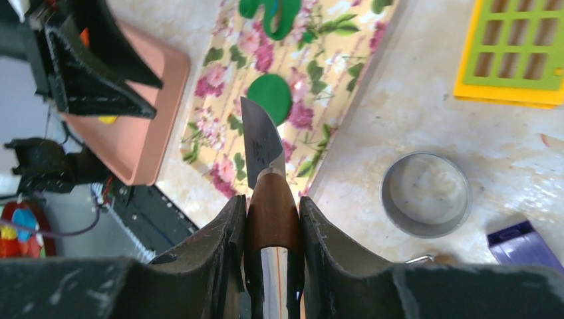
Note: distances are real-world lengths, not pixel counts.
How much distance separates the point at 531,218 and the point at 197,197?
38.9 centimetres

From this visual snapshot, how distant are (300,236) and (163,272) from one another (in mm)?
79

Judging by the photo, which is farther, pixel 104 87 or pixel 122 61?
pixel 122 61

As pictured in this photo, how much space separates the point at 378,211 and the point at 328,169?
0.066m

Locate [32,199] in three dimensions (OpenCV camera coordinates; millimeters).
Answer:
(-677, 102, 769)

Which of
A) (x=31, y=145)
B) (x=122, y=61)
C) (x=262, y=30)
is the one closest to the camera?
(x=122, y=61)

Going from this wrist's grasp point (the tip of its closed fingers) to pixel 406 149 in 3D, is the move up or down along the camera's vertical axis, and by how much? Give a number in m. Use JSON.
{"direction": "up", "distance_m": 0.031}

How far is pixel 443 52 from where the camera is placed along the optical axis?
0.246 meters

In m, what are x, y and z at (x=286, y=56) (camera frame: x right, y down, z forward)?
(0.005, -0.119, 0.326)

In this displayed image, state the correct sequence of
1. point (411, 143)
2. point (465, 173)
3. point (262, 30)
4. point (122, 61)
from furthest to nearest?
point (262, 30), point (122, 61), point (411, 143), point (465, 173)

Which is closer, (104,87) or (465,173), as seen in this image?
(465,173)

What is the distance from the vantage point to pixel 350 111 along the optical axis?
29.4 centimetres

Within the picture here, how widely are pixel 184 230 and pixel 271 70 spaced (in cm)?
28.6

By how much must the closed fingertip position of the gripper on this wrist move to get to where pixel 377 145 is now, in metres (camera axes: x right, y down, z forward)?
(0.098, -0.037, 0.134)

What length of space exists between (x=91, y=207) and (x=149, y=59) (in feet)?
1.211

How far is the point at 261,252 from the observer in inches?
4.13

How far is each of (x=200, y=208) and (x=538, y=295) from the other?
0.435 metres

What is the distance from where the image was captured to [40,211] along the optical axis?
0.762 m

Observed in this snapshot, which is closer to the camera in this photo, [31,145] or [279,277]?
[279,277]

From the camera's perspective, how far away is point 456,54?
0.791ft

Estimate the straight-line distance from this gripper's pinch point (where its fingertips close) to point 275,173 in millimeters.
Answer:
16

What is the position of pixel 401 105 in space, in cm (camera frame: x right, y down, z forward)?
(11.1, -5.3, 26.8)

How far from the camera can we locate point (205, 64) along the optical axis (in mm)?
387

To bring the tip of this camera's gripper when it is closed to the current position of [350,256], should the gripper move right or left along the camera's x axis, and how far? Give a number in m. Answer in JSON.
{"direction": "right", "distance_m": 0.021}

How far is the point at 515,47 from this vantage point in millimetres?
194

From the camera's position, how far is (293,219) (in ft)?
0.403

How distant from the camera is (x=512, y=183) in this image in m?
0.227
